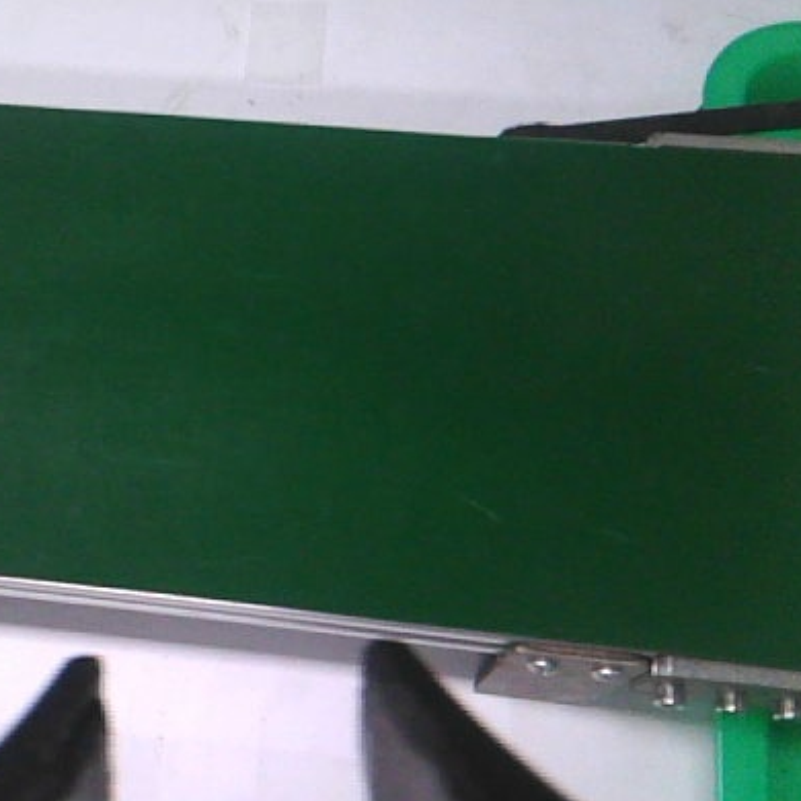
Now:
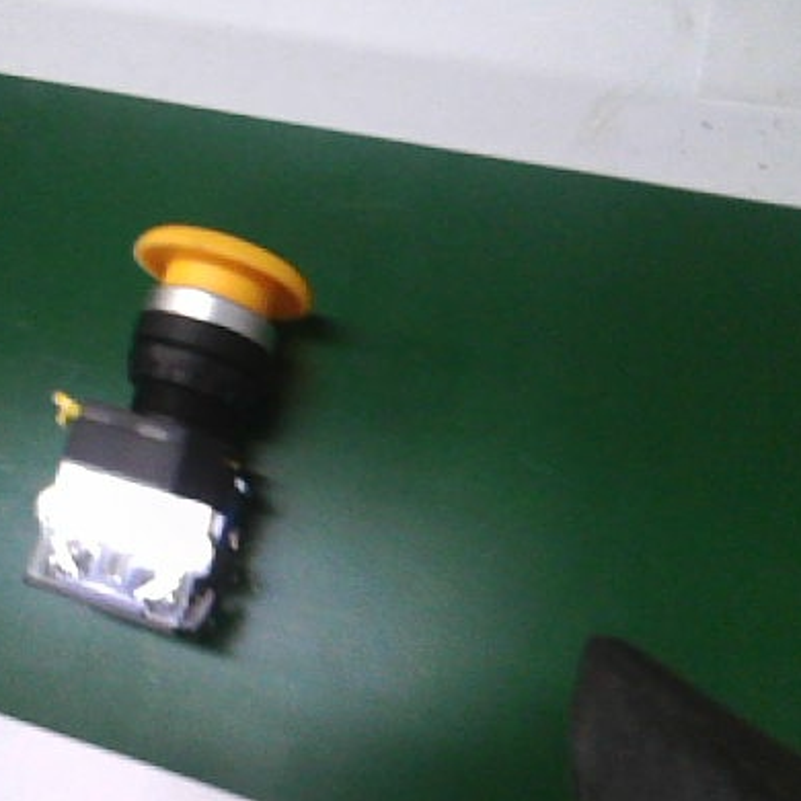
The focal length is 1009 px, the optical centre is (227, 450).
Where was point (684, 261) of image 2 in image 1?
[186, 167]
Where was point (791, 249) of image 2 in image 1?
[255, 152]
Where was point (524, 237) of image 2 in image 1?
[76, 162]
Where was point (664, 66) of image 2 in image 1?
[219, 63]
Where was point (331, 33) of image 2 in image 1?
out of view
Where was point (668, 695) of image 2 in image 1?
on the gripper
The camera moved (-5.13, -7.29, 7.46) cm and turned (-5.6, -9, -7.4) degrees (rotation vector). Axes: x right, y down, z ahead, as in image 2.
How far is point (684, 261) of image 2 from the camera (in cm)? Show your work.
Match in image 1: (186, 167)
Lens distortion: small
Without the rotation = (186, 167) rotated by (5.6, 9, 7.4) degrees = (391, 62)
Parallax in x = 391 - 684 = -293 px
Pixels from centre = 391 - 227 = 164 px
Depth = (focal length × move right - pixels from centre × move ahead) / parallax = (1009 × (-5.13) - 164 × 7.46) / (-293) = (-5176.17 - 1223.44) / (-293) = -6399.61 / (-293) = 21.8 cm
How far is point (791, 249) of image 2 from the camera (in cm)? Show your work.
Match in image 1: (255, 152)
Lens distortion: small
Without the rotation = (255, 152) rotated by (5.6, 9, 7.4) degrees = (466, 51)
Parallax in x = 466 - 791 = -325 px
Pixels from centre = 466 - 227 = 239 px
Depth = (focal length × move right - pixels from centre × move ahead) / parallax = (1009 × (-5.13) - 239 × 7.46) / (-325) = (-5176.17 - 1782.94) / (-325) = -6959.11 / (-325) = 21.4 cm
